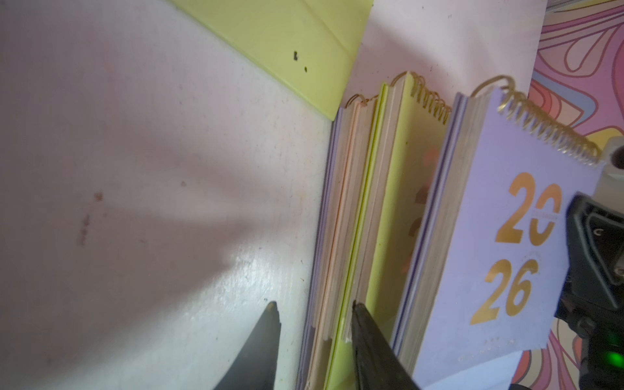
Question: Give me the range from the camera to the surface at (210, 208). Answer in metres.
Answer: ~0.098 m

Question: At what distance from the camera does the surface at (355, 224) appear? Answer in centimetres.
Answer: ~12.2 cm

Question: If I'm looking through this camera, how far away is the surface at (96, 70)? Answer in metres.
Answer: ~0.069 m

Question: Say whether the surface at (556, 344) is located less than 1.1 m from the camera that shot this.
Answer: yes

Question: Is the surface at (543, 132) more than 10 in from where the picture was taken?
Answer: no

